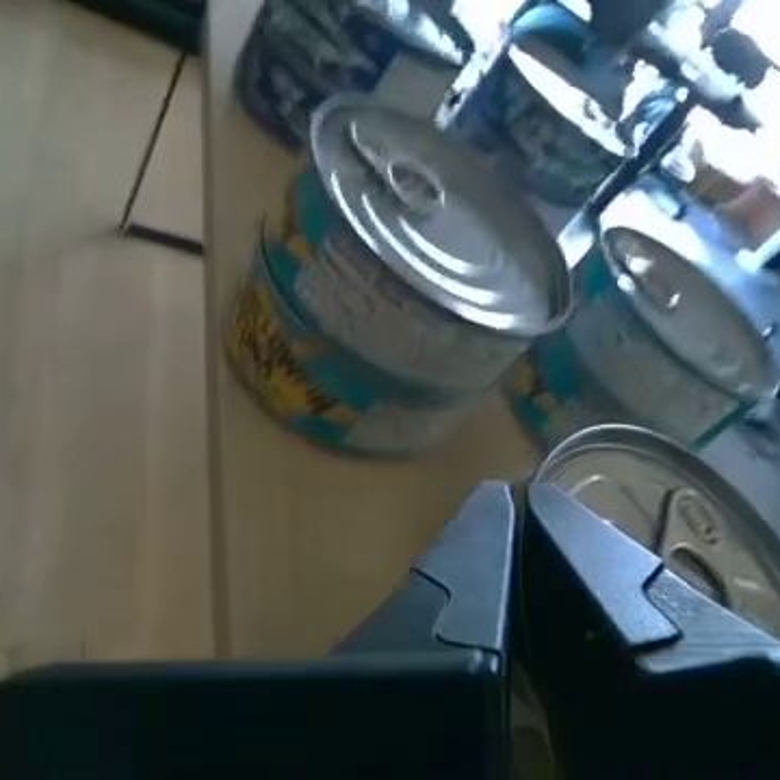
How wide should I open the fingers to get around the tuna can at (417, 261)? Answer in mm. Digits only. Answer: 72
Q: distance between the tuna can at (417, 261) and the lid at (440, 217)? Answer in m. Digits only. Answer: 0.027
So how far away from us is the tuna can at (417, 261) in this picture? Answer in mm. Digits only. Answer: 169
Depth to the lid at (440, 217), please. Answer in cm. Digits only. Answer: 19.0
